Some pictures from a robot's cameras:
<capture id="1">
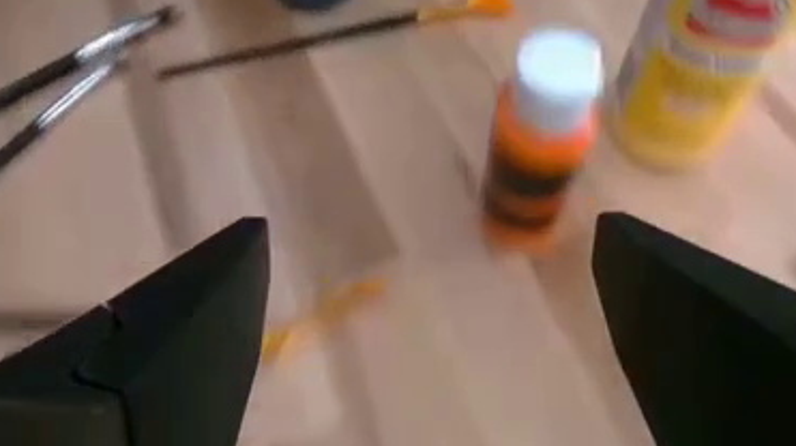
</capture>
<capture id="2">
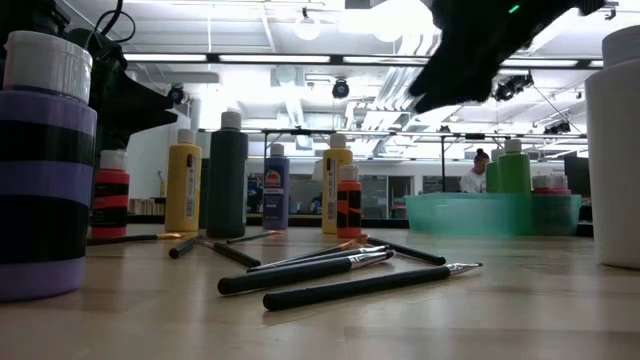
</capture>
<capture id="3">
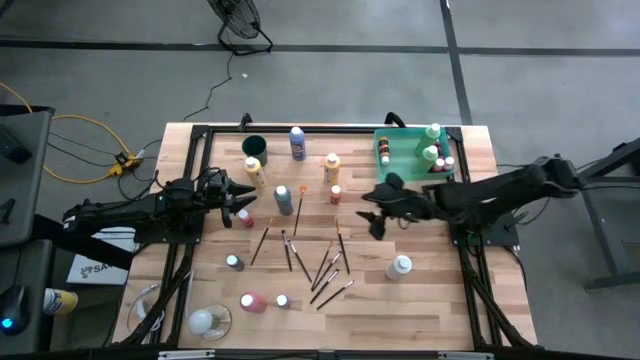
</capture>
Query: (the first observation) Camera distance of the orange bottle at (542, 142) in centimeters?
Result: About 22.1 centimetres
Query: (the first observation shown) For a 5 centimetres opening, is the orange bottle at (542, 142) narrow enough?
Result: Yes
